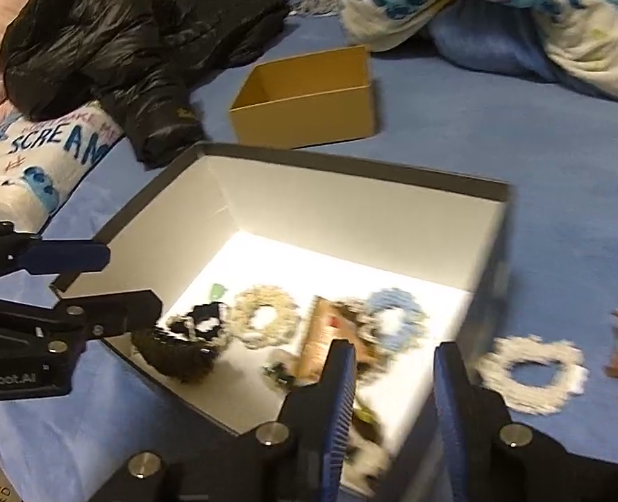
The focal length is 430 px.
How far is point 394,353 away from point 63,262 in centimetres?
24.1

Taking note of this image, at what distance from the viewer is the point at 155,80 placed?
27.51 inches

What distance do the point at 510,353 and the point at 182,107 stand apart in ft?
2.023

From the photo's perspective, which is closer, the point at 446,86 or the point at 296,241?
the point at 296,241

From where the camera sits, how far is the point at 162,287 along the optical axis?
41.4 centimetres

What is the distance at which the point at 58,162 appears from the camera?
0.664m

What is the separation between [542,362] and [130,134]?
707 mm

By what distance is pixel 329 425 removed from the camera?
0.273 ft

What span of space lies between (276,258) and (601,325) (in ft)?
1.018

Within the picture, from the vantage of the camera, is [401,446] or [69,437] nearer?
[401,446]

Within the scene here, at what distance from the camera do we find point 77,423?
0.353 metres

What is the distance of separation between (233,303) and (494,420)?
34.6cm

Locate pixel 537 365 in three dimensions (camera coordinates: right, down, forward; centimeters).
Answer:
(16.3, 8.6, 27.2)

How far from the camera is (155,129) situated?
24.44 inches

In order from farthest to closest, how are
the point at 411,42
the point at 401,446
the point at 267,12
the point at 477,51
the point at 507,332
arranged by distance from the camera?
the point at 267,12 > the point at 411,42 > the point at 477,51 > the point at 507,332 > the point at 401,446

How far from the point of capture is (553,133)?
1.525 feet

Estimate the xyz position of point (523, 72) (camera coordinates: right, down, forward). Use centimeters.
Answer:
(33.5, -29.0, 57.8)

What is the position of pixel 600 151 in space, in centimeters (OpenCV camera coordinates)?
(34.6, -12.1, 41.6)

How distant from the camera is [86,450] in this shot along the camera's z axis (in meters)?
0.330

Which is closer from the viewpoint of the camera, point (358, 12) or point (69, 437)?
point (69, 437)

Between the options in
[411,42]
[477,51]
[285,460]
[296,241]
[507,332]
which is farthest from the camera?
[411,42]

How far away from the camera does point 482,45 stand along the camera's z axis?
584 millimetres

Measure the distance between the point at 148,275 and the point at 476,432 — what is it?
373 mm
